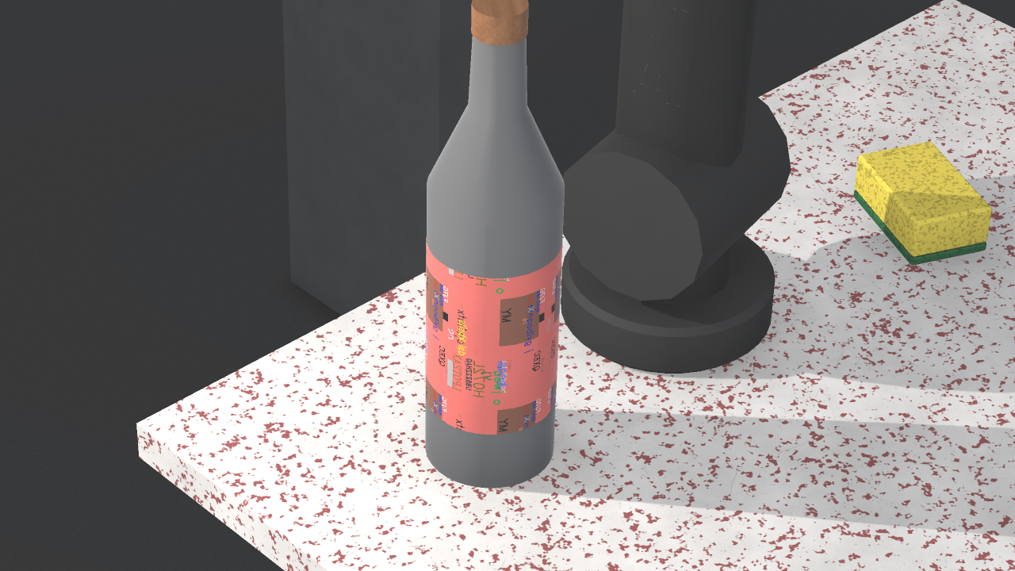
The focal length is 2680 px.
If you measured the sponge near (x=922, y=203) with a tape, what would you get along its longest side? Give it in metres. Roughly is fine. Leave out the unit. 0.1
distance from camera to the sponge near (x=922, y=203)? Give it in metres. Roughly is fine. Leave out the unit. 1.7
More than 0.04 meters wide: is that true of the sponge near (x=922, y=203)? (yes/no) yes
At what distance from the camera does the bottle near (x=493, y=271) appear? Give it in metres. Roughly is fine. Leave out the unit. 1.5
